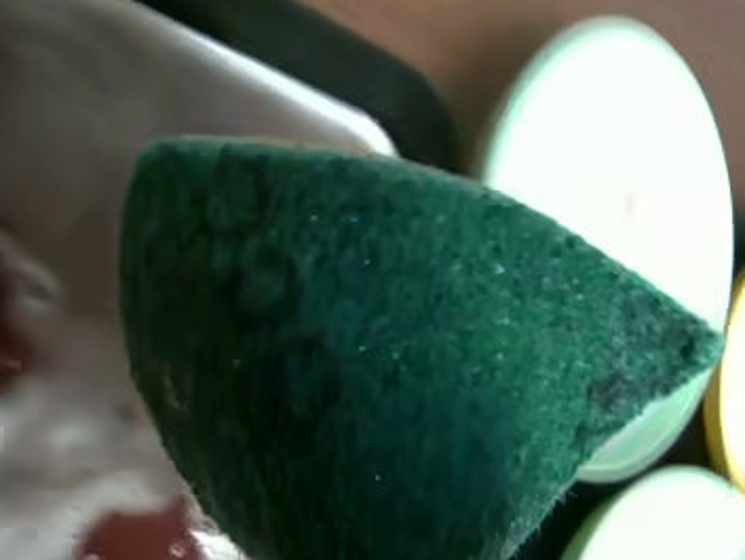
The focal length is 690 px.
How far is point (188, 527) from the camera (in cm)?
20.8
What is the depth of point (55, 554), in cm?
18.6
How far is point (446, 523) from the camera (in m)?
0.068
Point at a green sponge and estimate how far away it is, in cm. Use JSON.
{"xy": [397, 347], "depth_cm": 6.9}
